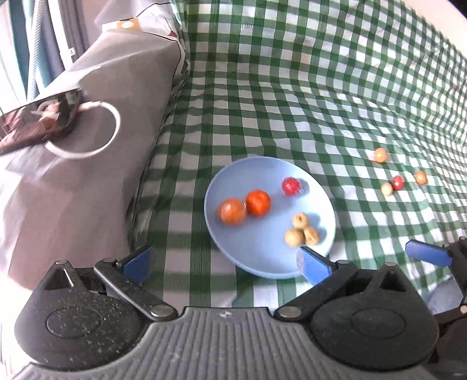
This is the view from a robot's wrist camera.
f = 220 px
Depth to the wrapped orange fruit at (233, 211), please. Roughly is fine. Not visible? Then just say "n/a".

28 cm from the camera.

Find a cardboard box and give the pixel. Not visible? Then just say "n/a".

n/a

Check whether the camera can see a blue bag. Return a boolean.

false

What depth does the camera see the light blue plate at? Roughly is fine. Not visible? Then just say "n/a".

About 33 cm.

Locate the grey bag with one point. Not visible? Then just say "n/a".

(88, 131)

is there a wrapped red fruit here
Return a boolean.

true

